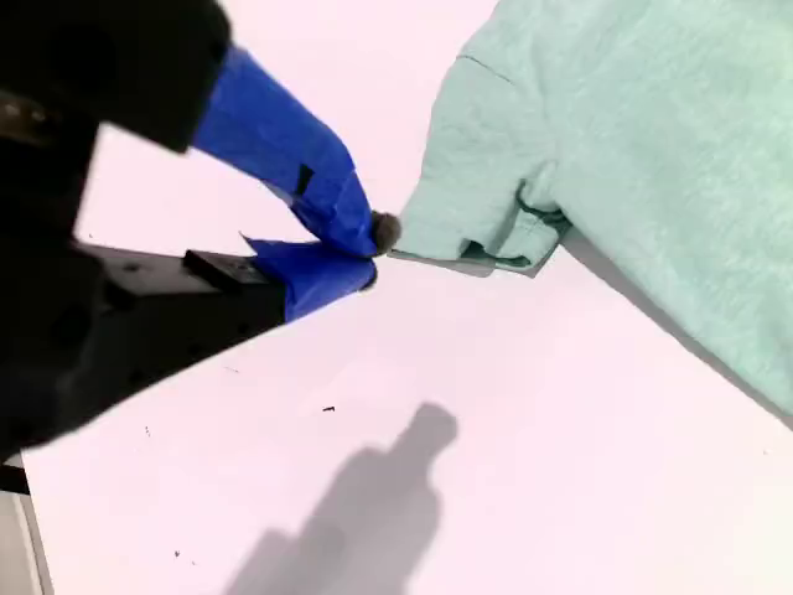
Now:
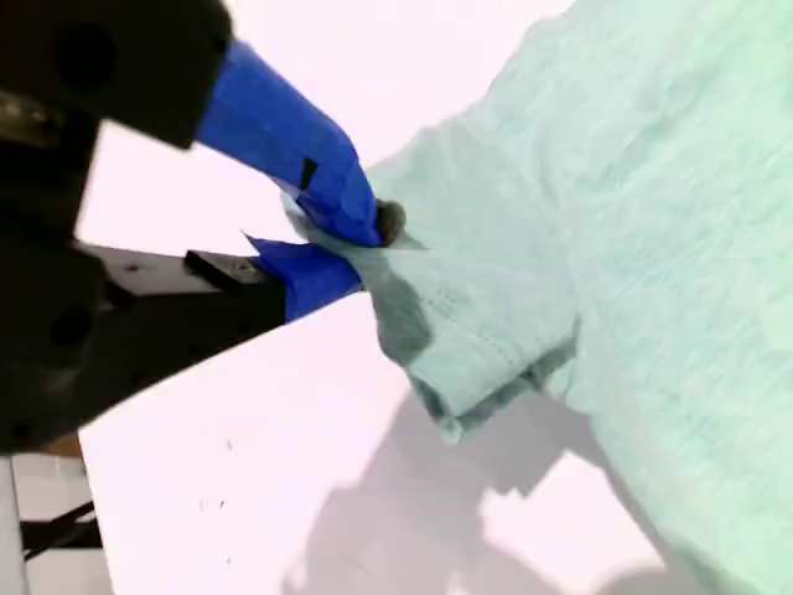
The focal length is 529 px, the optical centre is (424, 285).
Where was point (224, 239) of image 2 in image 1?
[152, 208]
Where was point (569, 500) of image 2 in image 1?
[356, 354]
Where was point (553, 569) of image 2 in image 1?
[338, 396]
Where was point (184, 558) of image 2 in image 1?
[62, 449]
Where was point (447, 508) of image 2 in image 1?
[281, 373]
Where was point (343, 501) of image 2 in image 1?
[207, 382]
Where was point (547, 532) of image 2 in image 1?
[339, 375]
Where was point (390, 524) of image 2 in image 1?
[239, 390]
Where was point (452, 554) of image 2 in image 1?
[277, 401]
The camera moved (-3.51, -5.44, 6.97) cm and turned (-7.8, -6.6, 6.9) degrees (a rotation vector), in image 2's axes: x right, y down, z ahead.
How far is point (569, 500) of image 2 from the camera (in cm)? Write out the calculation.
Match in image 1: (356, 354)
Lens distortion: too large to triangulate
Depth by eye ≈ 13.0 cm
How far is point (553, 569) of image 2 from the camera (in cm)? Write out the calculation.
Match in image 1: (338, 396)
Lens distortion: too large to triangulate
Depth by eye ≈ 12.9 cm
